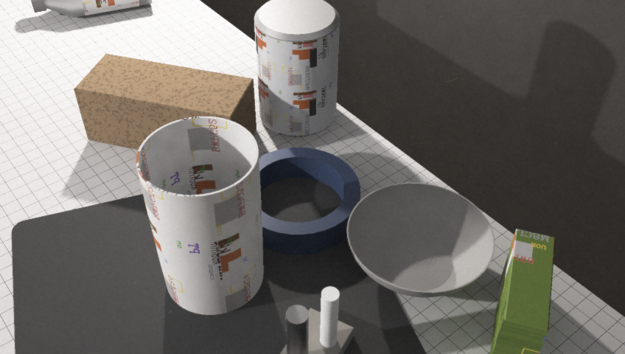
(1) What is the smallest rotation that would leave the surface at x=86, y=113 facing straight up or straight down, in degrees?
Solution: 90
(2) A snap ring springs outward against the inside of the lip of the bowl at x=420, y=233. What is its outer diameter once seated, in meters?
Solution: 0.106
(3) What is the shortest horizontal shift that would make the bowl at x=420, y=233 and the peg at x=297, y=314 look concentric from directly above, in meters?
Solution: 0.127
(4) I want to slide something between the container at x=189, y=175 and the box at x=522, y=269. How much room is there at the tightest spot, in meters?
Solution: 0.169
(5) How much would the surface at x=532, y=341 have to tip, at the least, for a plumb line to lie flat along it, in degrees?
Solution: 0
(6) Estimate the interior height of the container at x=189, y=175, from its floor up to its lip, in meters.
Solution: 0.120
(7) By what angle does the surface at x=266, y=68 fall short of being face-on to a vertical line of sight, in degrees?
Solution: 90
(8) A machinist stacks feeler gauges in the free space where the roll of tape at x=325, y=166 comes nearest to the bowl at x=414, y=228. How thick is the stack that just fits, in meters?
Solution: 0.009
